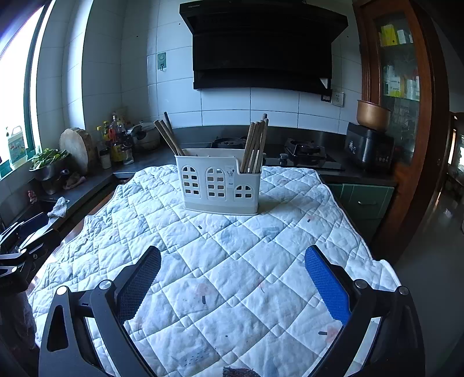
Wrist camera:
Question: Say whether the quilted white cloth located at (232, 296) appears up or down from the white slotted utensil holder located at (213, 185) in the image.
Answer: Down.

Question: The white slotted utensil holder located at (213, 185) is fixed in place. Closer to the camera or farther from it: which way does the quilted white cloth located at (232, 296) have to go to reach it?
Answer: Farther.

Question: If the fingers spread to 400 millimeters, is the white slotted utensil holder located at (213, 185) too wide for them?
Answer: No.

